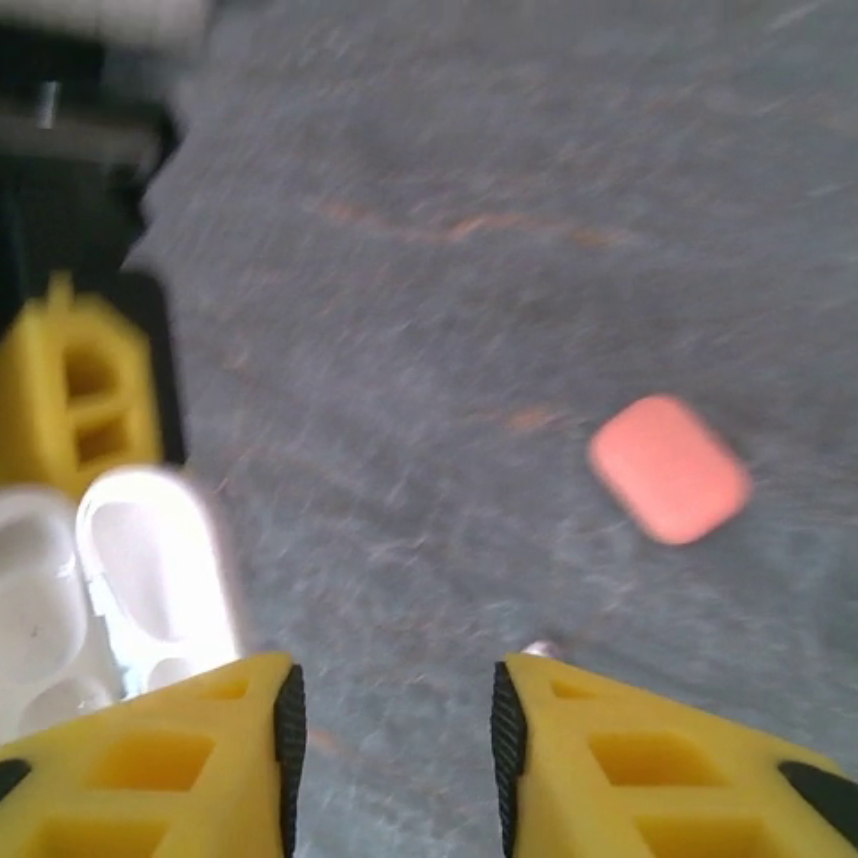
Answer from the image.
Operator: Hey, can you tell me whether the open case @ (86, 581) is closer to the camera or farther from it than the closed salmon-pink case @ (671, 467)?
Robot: closer
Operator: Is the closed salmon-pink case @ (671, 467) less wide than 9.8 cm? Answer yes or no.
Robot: yes
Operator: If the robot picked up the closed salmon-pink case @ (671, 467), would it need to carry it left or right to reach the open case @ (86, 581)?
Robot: left
